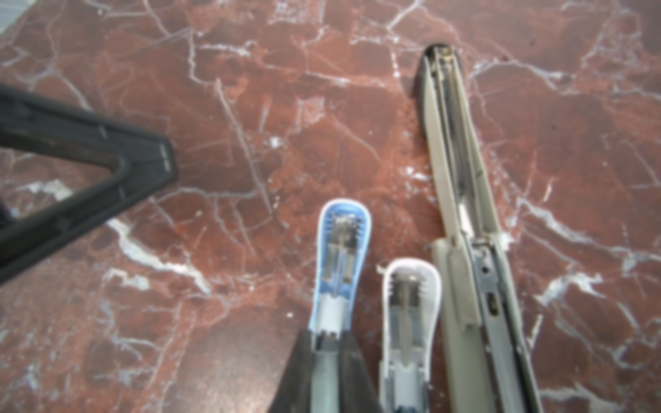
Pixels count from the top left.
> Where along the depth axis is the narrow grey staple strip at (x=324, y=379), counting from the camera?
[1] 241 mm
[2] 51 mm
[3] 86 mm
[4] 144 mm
3
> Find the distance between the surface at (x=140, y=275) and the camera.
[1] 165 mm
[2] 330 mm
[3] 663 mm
1
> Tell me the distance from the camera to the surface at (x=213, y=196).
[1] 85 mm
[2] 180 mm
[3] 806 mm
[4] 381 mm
2
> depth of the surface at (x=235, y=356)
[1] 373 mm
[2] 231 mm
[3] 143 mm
3
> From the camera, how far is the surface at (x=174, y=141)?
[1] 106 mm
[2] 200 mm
2
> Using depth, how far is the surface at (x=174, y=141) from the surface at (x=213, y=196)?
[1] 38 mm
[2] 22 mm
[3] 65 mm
3
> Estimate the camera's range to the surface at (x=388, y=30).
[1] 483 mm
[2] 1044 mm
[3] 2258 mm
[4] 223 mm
4
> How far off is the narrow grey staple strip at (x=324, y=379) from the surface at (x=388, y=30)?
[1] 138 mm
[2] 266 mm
2
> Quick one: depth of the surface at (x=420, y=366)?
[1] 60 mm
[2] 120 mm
2
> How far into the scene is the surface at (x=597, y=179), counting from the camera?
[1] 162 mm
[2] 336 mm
1
